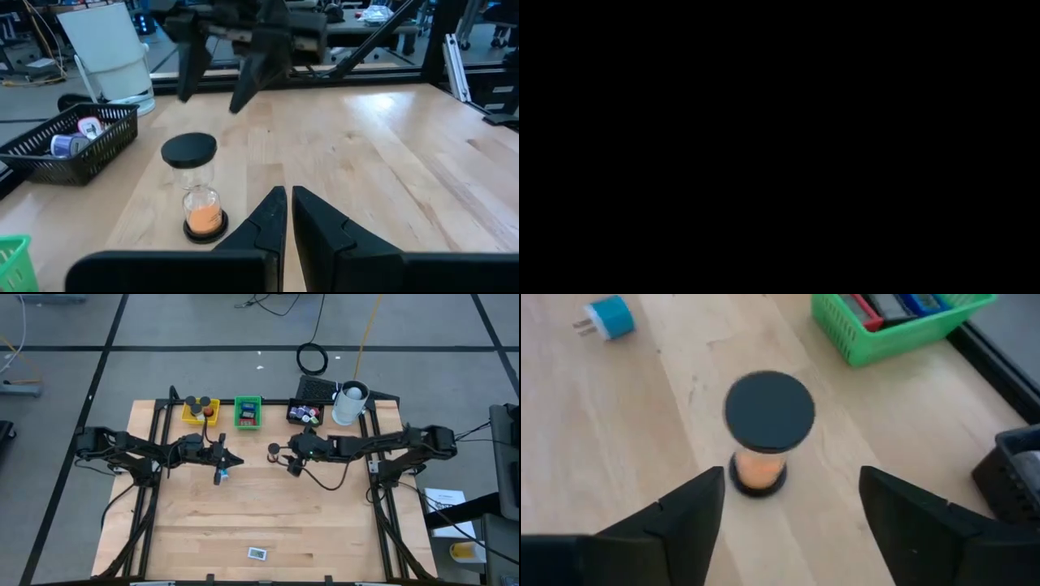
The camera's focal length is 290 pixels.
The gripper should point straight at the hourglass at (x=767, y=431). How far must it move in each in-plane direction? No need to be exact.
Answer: Left 0.01 meters, up 0.01 meters
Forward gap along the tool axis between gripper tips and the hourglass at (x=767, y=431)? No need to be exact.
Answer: Around 0.03 meters
